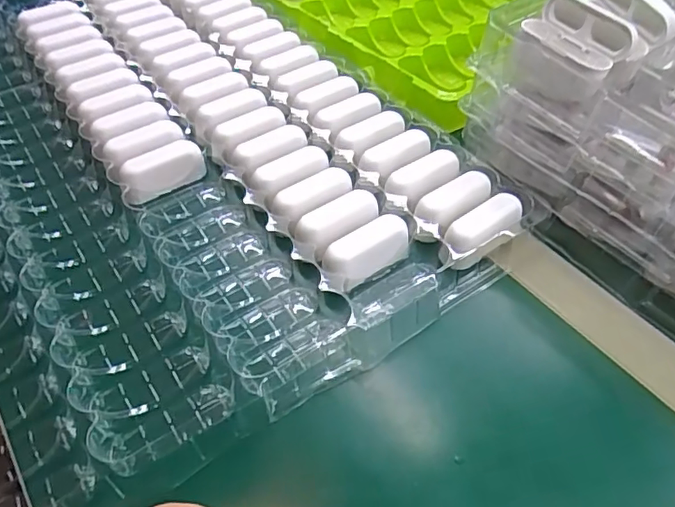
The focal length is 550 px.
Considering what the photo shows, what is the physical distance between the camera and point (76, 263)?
36.3cm

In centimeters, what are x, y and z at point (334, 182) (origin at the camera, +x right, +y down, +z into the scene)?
(-0.2, -4.9, 37.9)

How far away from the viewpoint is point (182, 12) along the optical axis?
565mm

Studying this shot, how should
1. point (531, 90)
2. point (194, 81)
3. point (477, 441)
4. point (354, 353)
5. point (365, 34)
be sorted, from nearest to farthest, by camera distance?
point (354, 353) < point (531, 90) < point (477, 441) < point (194, 81) < point (365, 34)

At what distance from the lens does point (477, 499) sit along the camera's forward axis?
422mm

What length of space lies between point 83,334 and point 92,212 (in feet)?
0.359

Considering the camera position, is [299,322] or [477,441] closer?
[299,322]

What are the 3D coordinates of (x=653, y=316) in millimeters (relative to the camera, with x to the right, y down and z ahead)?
(198, 39, 341)

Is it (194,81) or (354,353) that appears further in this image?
(194,81)

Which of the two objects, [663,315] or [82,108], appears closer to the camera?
[663,315]

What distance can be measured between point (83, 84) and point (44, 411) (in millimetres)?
285

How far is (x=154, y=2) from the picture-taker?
0.560 meters

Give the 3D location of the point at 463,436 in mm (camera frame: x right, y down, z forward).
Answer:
(95, 139, 414)

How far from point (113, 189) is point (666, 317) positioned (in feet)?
1.241

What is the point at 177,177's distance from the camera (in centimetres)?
40.4

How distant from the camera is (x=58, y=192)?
1.354ft

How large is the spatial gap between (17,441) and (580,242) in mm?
364

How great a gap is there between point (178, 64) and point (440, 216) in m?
0.278

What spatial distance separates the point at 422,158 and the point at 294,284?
0.430ft

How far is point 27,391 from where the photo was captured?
0.308m

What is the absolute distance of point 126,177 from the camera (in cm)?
38.7

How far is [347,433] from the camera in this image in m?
0.429

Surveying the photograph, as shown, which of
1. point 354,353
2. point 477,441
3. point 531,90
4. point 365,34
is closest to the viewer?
point 354,353
